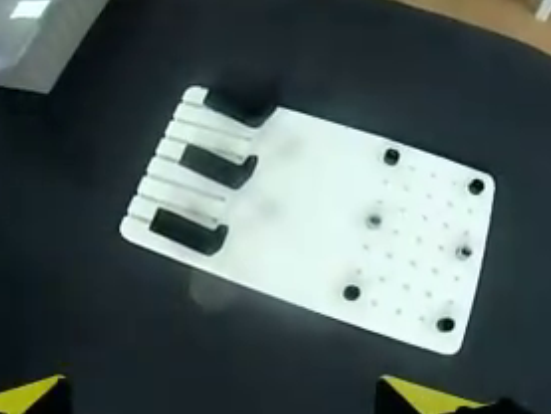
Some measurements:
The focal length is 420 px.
(1) What's the distance from my viewpoint to the board seen at column 303, row 227?
1) 33.4 centimeters
2) 18.2 centimeters
Solution: 1)
(2) What's the distance from my viewpoint to the surface at column 434, row 180?
1) 11.4 centimeters
2) 19.7 centimeters
3) 34.1 centimeters
4) 6.6 centimeters
Solution: 3)
(3) What's the distance from my viewpoint to the surface at column 183, row 223?
1) 31.7 centimeters
2) 66.2 centimeters
Solution: 1)
(4) What's the distance from my viewpoint to the surface at column 6, row 16?
1) 22.8 centimeters
2) 47.8 centimeters
3) 100.1 centimeters
Solution: 2)
(5) What's the distance from my viewpoint to the surface at column 116, row 36?
1) 20.0 centimeters
2) 43.0 centimeters
Solution: 2)
(6) What's the distance from my viewpoint to the surface at column 341, row 285?
1) 22.2 centimeters
2) 31.7 centimeters
Solution: 2)
(7) Give me the depth of the surface at column 422, row 331.
1) 62.2 centimeters
2) 7.0 centimeters
3) 30.0 centimeters
4) 14.5 centimeters
Solution: 3)
